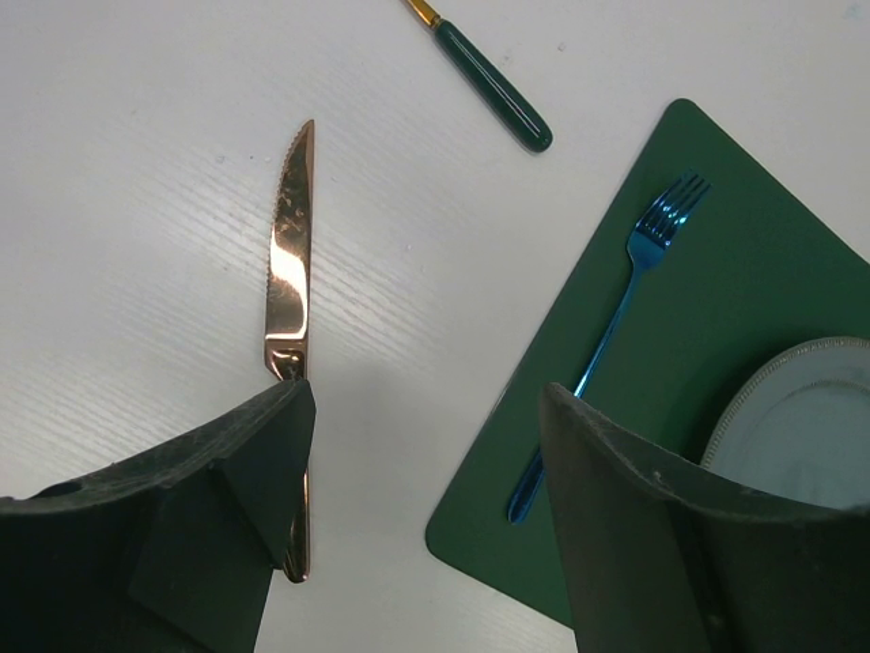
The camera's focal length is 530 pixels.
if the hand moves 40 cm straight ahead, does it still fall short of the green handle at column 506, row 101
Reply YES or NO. NO
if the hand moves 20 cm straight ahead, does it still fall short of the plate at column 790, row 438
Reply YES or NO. NO
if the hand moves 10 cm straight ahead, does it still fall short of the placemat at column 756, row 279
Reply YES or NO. YES
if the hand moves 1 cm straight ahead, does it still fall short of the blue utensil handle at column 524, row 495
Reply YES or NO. YES
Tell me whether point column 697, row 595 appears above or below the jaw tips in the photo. below
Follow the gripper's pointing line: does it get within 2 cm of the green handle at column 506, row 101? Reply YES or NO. NO
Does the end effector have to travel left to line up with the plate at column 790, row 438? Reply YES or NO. NO
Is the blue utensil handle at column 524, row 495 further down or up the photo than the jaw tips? down
